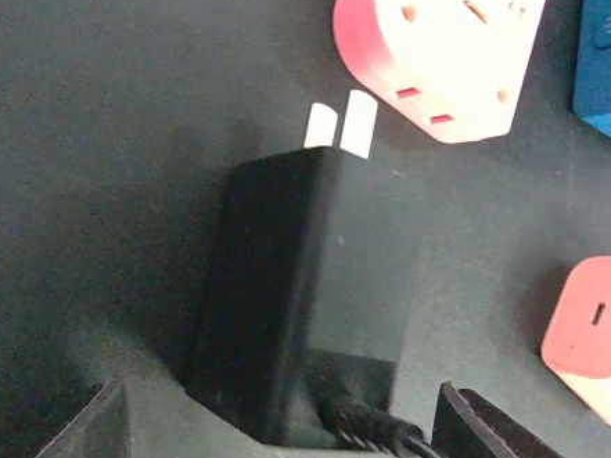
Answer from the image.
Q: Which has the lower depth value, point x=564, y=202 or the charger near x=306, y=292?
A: the charger near x=306, y=292
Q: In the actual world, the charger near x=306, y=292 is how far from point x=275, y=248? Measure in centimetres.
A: about 1.1 cm
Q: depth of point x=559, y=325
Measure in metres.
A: about 0.177 m
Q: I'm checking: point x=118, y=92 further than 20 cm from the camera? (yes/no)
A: no
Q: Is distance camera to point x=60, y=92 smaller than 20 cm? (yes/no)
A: yes
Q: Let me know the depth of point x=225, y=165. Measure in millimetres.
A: about 116 mm
